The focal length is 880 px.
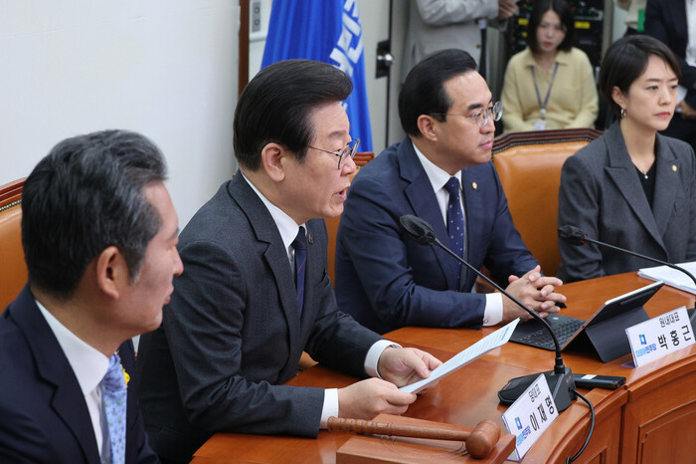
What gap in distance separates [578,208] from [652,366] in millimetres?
981

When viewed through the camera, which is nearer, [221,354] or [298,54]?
[221,354]

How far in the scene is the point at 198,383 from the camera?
157 centimetres

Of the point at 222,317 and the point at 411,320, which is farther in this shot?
the point at 411,320

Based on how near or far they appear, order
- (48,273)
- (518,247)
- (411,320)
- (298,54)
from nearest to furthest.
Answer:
(48,273)
(411,320)
(518,247)
(298,54)

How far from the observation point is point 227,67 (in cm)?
351

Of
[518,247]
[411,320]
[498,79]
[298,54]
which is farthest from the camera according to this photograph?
[498,79]

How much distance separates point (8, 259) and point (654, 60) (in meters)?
2.11

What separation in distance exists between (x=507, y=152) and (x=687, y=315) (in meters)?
1.20

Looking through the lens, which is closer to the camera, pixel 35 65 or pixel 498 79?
pixel 35 65

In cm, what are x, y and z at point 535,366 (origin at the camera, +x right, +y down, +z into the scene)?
(40, 29, 188)

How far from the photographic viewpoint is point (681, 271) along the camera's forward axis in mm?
2393

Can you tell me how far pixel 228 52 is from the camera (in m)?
3.50

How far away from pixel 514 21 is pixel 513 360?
12.7 ft

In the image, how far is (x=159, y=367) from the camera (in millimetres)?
1719

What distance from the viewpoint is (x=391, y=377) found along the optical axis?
1788 millimetres

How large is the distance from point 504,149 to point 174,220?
2089mm

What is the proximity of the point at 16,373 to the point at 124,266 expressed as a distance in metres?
0.20

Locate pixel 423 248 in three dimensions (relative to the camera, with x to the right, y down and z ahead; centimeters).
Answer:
(20, 4, 238)

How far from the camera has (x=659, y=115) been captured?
2877 mm

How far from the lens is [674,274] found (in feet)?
8.25

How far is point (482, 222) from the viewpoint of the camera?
252cm

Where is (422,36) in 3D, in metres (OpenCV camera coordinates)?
(0.40, -1.06, 4.75)
